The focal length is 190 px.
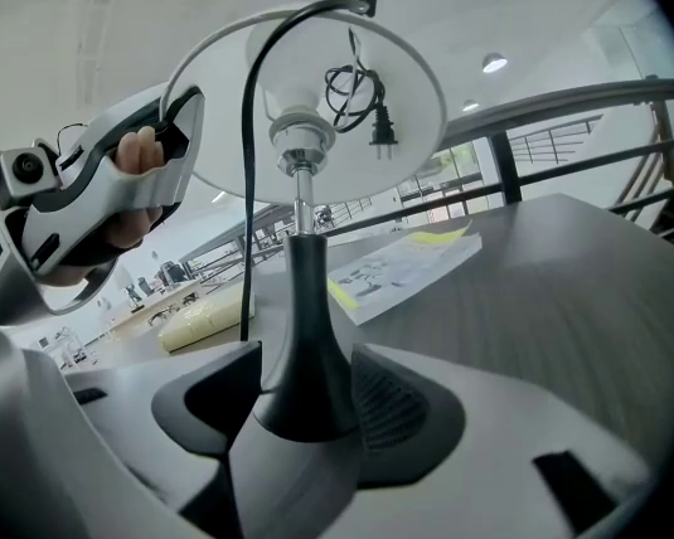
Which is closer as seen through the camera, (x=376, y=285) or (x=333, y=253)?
(x=376, y=285)

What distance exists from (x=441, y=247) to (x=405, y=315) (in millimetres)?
163

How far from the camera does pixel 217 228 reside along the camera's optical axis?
3.628 metres

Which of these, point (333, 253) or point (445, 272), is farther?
point (333, 253)

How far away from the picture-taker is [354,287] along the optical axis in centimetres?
31.8

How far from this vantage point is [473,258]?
289 mm

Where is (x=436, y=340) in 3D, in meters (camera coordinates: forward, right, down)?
(0.186, 0.103, 0.074)

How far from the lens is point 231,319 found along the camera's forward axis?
1.143 ft

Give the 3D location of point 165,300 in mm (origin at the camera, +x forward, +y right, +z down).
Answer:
(1170, -1349, 286)

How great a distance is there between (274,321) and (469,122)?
28.11 inches

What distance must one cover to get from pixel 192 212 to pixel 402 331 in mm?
4675

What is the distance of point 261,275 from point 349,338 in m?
0.531

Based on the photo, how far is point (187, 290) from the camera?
129.8 centimetres

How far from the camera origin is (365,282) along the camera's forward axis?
0.320m

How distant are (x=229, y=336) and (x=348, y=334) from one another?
23.3cm

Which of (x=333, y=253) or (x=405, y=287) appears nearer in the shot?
(x=405, y=287)

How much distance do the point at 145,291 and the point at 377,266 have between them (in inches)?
205.61

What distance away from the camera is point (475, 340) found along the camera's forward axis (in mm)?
165

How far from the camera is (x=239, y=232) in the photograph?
1.144 meters

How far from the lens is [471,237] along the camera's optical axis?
12.24 inches

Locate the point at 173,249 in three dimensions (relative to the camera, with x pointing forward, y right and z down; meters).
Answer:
(3.275, -3.578, -0.352)
